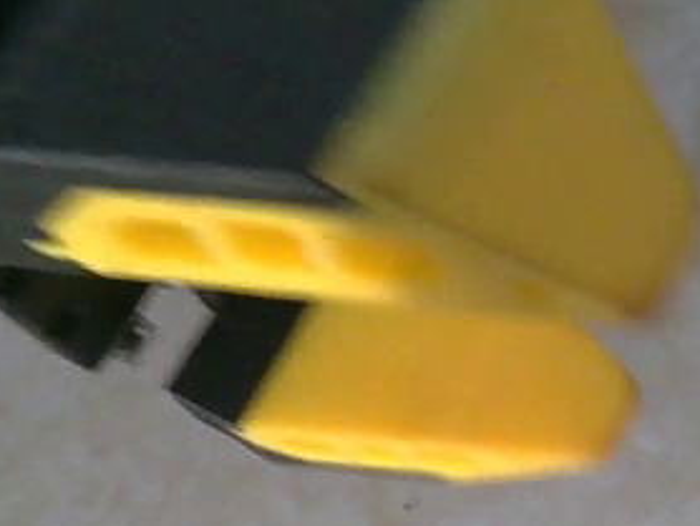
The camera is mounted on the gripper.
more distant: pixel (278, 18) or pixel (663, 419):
pixel (663, 419)
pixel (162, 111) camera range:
8.6 cm
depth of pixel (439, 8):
8.6 cm
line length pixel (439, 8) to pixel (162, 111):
2.5 cm
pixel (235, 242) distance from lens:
9.5 cm
